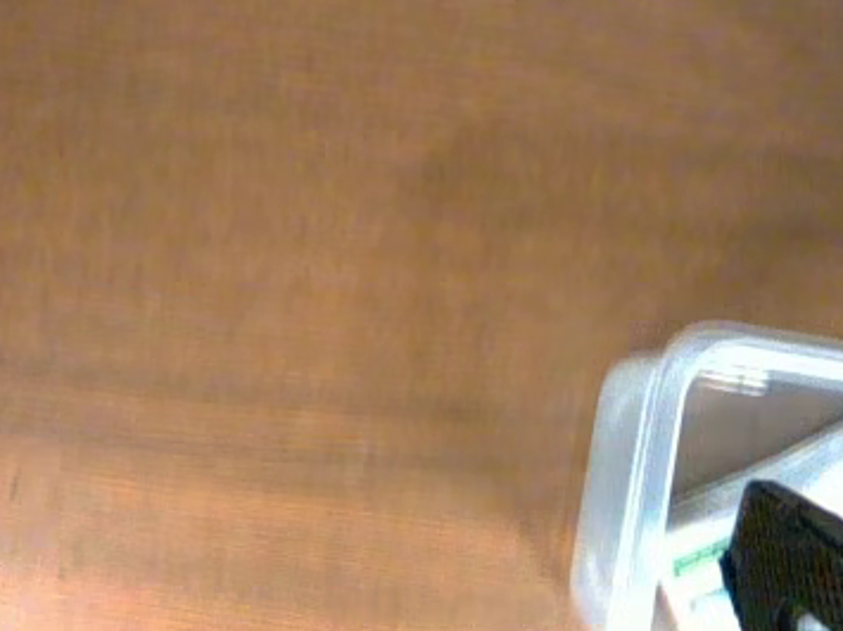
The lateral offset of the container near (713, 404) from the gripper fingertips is 15cm right.
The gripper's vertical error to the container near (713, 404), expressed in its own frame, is 13cm down.
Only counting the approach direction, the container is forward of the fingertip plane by 20cm.
